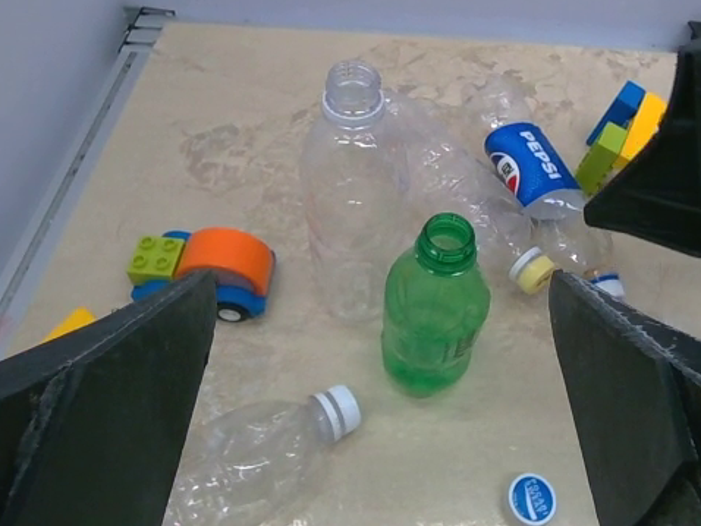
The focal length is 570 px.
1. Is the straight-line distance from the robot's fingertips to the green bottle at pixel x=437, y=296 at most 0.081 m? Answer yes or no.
no
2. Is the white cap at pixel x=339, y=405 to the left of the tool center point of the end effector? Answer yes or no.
yes
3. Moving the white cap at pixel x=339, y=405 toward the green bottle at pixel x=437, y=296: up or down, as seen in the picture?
up
